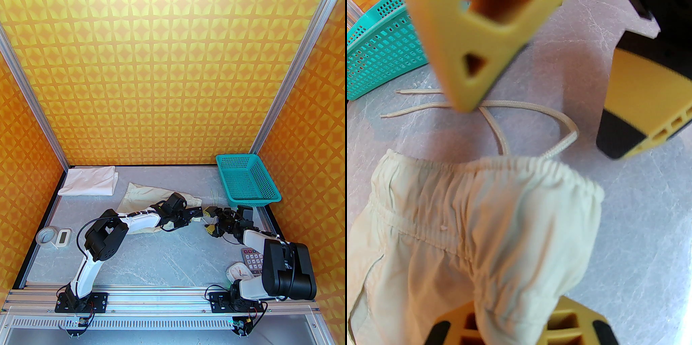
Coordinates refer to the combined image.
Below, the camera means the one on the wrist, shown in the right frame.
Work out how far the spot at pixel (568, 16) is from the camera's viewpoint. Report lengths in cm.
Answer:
19.9 cm, roughly.
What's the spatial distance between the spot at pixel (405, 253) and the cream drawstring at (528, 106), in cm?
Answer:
Looks like 15.6 cm.
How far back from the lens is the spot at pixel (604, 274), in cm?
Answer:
Looks like 12.0 cm.
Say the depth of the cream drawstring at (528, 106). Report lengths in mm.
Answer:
Roughly 174 mm from the viewpoint.
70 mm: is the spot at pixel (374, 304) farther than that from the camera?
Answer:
yep
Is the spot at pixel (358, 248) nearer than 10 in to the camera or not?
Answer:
yep
